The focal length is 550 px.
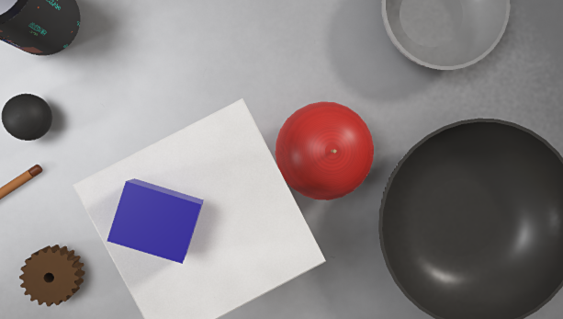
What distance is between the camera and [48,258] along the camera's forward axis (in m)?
0.463

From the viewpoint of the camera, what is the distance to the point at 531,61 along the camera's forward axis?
520 millimetres

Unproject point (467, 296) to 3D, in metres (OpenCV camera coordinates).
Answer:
(0.168, 0.124, 0.499)

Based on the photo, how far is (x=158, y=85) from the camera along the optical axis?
1.605 feet

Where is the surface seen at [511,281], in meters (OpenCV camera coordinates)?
(0.209, 0.111, 0.503)

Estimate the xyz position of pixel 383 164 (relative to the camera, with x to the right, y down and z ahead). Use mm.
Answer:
(94, 4, 509)

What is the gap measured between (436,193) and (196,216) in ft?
0.910

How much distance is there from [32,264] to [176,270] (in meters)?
0.195

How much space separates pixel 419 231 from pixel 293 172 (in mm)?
148

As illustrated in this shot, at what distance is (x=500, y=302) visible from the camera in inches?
19.40

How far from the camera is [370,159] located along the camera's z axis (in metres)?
0.446

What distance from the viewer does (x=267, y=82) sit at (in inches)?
19.60

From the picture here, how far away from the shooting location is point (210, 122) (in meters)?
0.337

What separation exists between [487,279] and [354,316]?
0.126m

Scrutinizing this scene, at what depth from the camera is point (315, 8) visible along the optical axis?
0.501m

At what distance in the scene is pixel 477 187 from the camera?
20.20 inches
